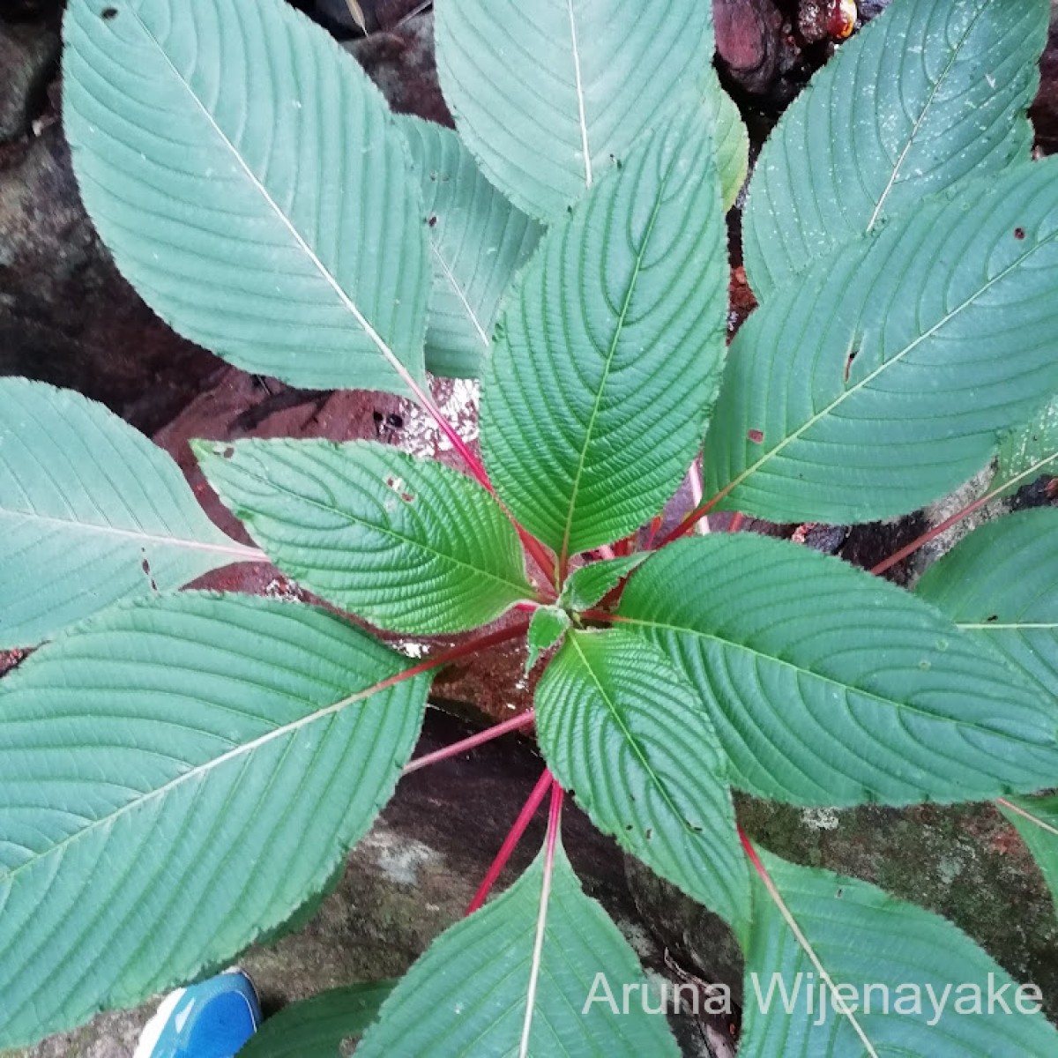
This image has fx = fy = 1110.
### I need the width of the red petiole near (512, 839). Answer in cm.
0.4 cm

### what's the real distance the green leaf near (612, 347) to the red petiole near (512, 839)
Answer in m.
0.166 m

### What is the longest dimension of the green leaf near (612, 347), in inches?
4.4 in

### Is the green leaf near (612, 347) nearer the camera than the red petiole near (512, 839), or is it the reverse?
the green leaf

